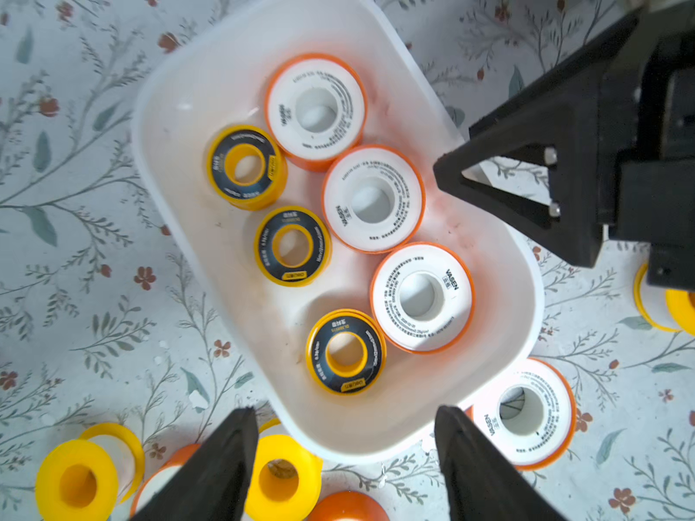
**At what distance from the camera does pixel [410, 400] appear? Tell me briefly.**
Along the camera's viewing axis, pixel [410, 400] is 189 mm out.

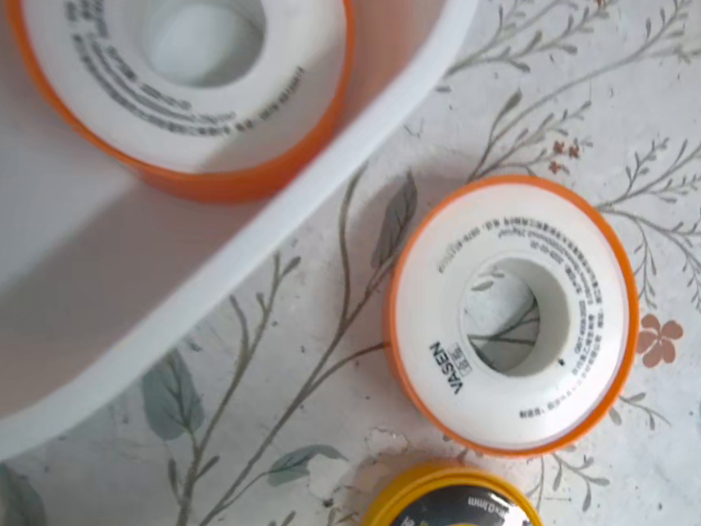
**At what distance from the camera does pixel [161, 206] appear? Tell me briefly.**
Along the camera's viewing axis, pixel [161, 206] is 159 mm out.

